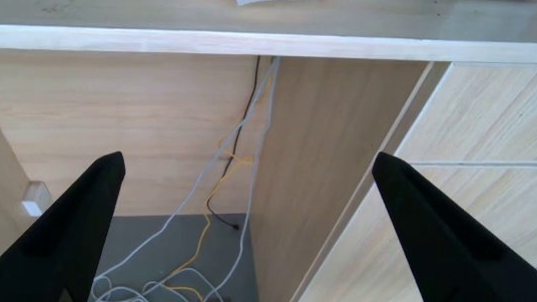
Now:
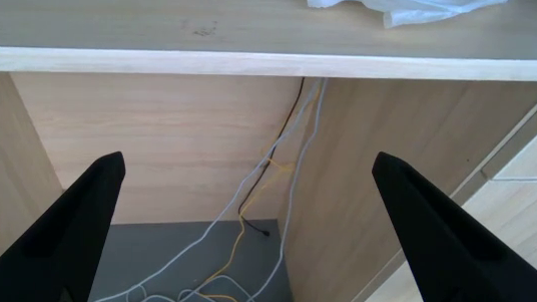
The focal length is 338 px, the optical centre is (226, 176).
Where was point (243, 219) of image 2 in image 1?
[212, 213]
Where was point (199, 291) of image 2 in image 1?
[164, 283]
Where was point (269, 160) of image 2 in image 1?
[232, 152]
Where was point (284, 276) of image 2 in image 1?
[251, 269]
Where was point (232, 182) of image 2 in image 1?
[198, 174]
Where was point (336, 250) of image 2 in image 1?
[286, 241]
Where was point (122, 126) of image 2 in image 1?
[82, 117]
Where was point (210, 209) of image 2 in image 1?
[179, 202]
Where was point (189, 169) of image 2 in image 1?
[154, 161]
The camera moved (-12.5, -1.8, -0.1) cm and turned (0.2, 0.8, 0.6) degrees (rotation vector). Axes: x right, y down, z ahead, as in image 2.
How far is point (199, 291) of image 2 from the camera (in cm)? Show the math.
Same point in image 1: (164, 283)
Lens distortion: small
Without the rotation = (164, 283) rotated by (-0.2, -0.8, -0.6) degrees = (160, 285)
Parallax in x = 160 − 199 = -39 px
Pixels from centre = 160 − 226 = -66 px
Depth = (focal length × move right − pixels from centre × move ahead) / parallax = (338 × (-12.5) − (-66) × (-0.1)) / (-39) = (-4225 − 6.6) / (-39) = -4231.6 / (-39) = 108.5 cm
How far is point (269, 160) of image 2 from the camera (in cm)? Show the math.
Same point in image 1: (232, 152)
Lens distortion: small
Without the rotation = (232, 152) rotated by (-0.2, -0.8, -0.6) degrees = (227, 153)
Parallax in x = 227 − 269 = -42 px
Pixels from centre = 227 − 226 = 1 px
Depth = (focal length × move right − pixels from centre × move ahead) / parallax = (338 × (-12.5) − 1 × (-0.1)) / (-42) = (-4225 − (-0.1)) / (-42) = -4224.9 / (-42) = 100.6 cm
